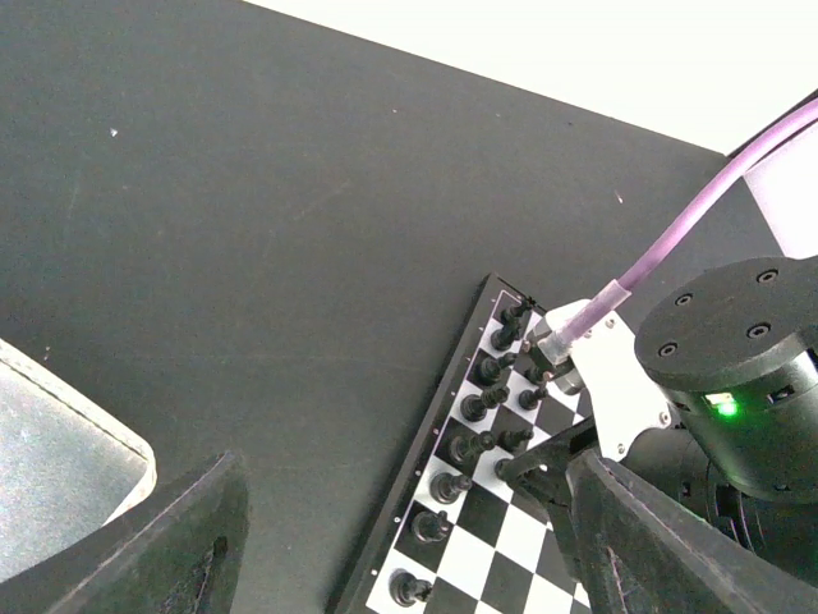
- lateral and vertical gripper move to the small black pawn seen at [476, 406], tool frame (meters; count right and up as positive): +0.041, -0.139
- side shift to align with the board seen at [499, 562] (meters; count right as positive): +0.053
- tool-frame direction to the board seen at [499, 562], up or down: down
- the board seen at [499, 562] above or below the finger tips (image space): below
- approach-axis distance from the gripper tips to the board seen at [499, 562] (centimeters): 14.4
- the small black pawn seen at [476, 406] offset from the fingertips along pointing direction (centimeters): 21.4
